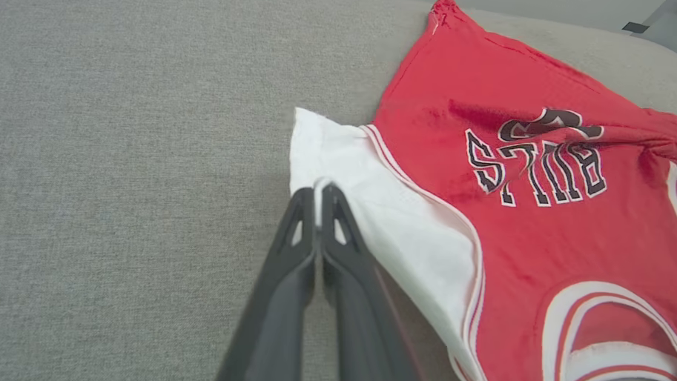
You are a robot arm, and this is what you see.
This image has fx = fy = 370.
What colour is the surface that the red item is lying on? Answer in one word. Grey
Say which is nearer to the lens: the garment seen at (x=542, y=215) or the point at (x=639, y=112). The garment seen at (x=542, y=215)
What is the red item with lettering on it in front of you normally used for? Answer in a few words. Wearing on the body
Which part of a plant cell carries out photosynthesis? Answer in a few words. The chloroplast
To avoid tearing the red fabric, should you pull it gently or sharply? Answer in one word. Gently
